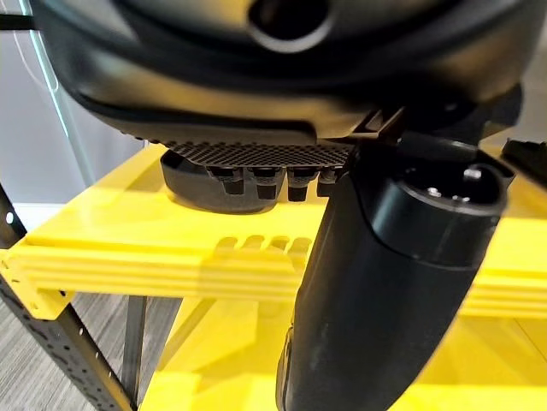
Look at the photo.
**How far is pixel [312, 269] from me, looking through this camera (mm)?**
89 millimetres

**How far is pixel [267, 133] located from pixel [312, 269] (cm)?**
4.8 centimetres

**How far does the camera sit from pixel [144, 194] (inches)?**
11.6 inches

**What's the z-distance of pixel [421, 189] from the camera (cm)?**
6.1 centimetres

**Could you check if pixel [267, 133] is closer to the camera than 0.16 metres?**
yes

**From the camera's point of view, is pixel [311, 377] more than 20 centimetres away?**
no

